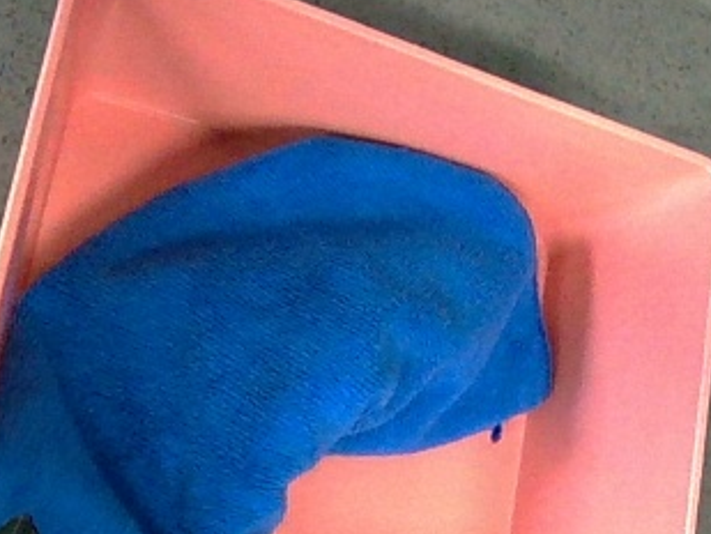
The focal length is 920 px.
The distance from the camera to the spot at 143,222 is 337 millimeters.
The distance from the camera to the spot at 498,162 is 368 millimeters.
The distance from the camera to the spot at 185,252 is 331 millimeters.
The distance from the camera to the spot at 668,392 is 341 millimeters.
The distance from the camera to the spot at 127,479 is 307 millimeters.
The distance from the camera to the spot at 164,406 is 309 millimeters.
